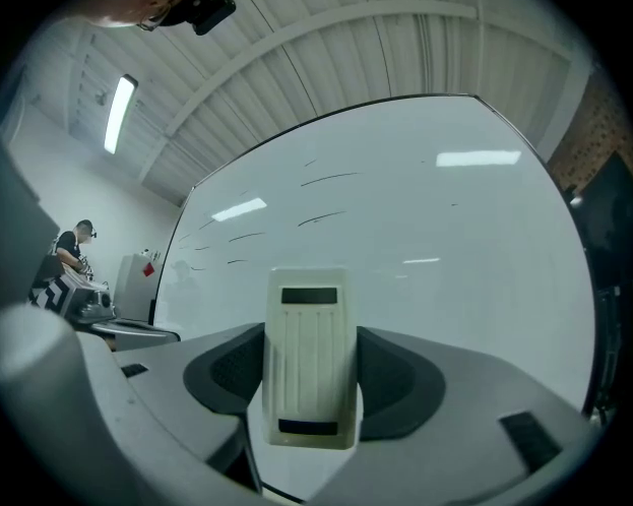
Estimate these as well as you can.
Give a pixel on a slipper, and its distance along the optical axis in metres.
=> No slipper in view, so I can't say.
